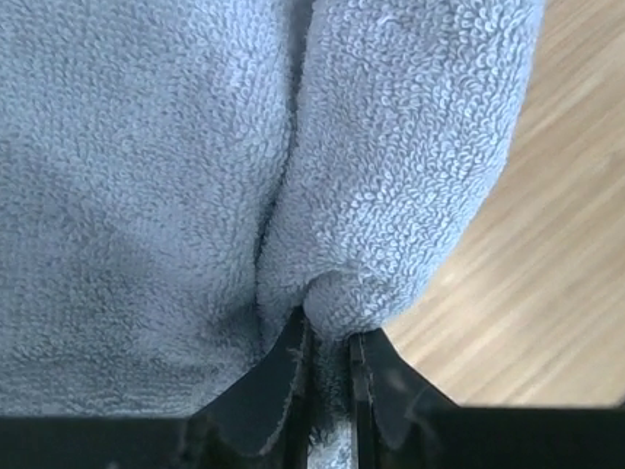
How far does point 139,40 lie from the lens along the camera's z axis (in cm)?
11.2

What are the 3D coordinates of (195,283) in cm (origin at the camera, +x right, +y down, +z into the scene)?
(-2.6, 1.1, 13.2)

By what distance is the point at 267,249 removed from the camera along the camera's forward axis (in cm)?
13.1

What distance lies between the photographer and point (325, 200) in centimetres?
11.8

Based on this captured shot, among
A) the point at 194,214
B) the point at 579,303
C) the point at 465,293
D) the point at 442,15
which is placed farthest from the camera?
the point at 579,303

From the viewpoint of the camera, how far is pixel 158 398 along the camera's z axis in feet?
0.467

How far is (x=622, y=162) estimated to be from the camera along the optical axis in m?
0.199

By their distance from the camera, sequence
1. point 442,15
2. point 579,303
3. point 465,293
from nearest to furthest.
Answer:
1. point 442,15
2. point 465,293
3. point 579,303

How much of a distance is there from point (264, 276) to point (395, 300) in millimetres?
31

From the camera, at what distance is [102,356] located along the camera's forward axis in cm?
13.5

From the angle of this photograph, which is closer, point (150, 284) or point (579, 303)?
point (150, 284)

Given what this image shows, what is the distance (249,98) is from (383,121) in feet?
0.095

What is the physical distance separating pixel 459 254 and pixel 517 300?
0.127 feet

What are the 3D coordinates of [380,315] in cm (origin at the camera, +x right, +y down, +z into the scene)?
(1.5, 1.7, 12.2)

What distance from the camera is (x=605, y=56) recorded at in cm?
17.7

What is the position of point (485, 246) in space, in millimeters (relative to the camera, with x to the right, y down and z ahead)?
(58, 4, 187)

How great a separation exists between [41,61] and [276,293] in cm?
6.5

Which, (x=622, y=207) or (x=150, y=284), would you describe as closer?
(x=150, y=284)

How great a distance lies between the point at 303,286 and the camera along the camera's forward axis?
0.124 m

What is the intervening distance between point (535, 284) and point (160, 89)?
0.150 m

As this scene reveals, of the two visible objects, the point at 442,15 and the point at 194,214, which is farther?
the point at 194,214

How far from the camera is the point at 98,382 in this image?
0.137 metres
